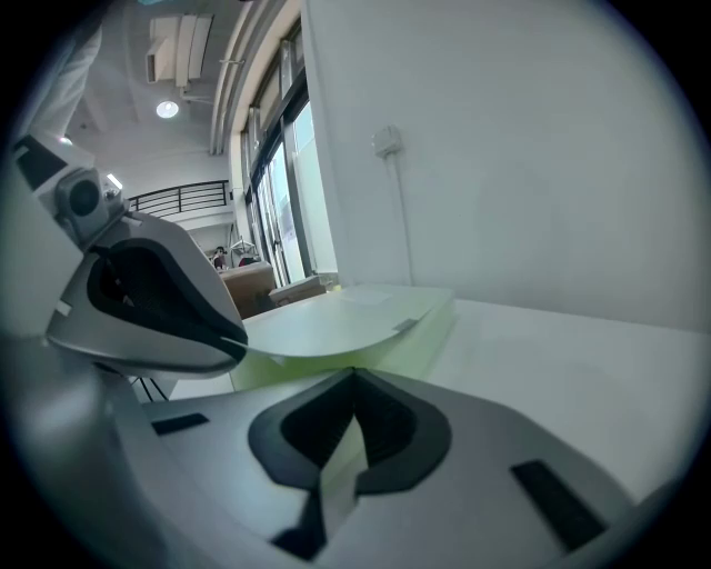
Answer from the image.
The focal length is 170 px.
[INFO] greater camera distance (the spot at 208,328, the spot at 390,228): the spot at 390,228
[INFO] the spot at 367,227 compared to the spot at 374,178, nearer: the spot at 374,178
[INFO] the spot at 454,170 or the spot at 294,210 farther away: the spot at 294,210
